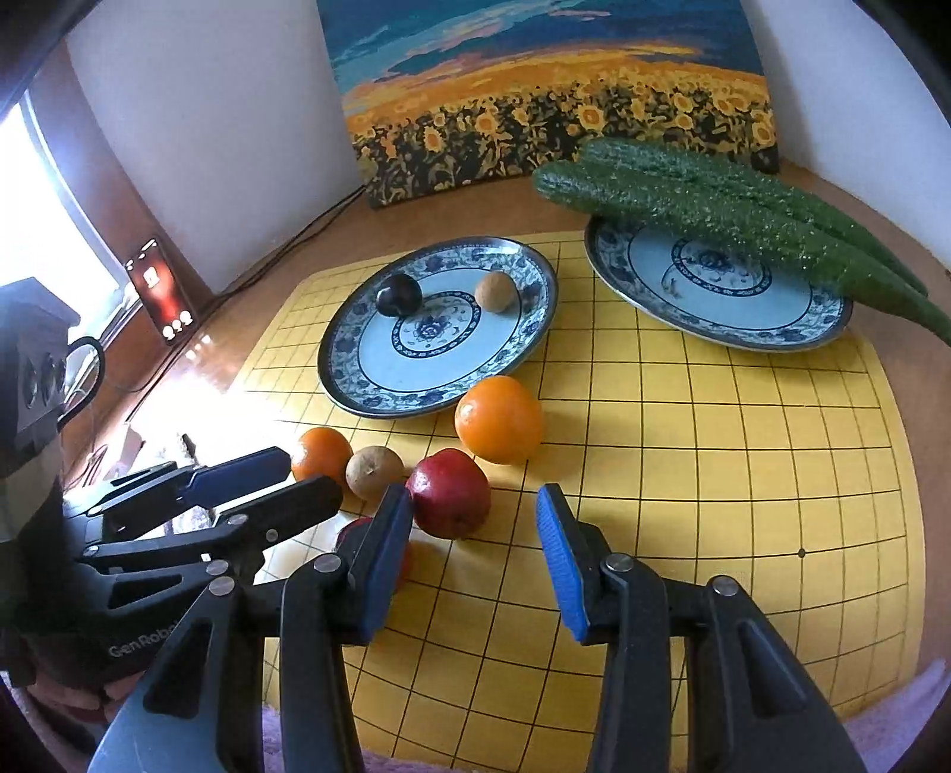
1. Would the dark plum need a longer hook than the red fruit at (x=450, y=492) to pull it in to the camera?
yes
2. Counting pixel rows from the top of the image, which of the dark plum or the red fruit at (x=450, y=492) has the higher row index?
the red fruit
